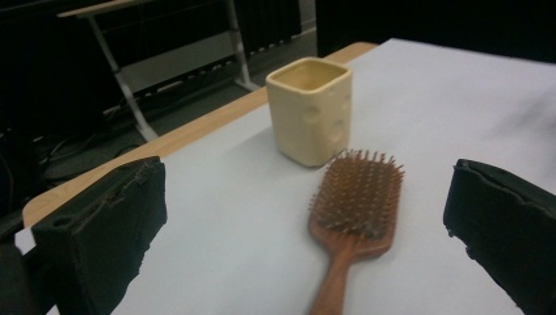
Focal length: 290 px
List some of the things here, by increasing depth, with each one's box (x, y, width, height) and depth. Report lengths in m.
brown wooden hairbrush: [308, 150, 96, 165], 0.279 m
yellow square cup: [266, 58, 87, 109], 0.305 m

